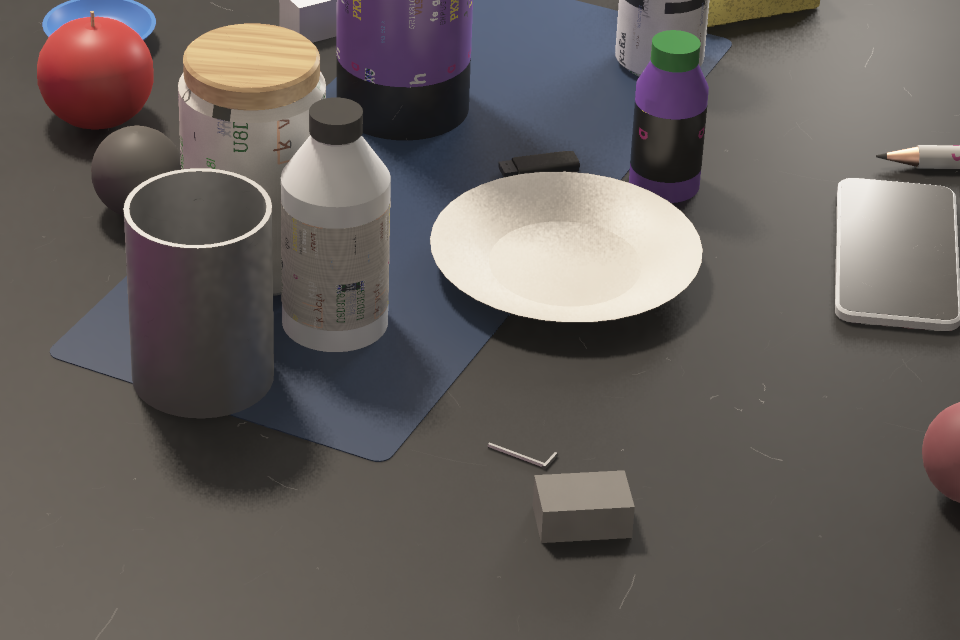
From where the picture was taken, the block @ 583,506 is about 1.45 m away.
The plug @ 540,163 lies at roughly 1.75 m from the camera.
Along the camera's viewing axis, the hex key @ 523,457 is 1.51 m out.
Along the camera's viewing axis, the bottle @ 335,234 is 1.54 m out.
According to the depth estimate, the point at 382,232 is 1.56 m from the camera.
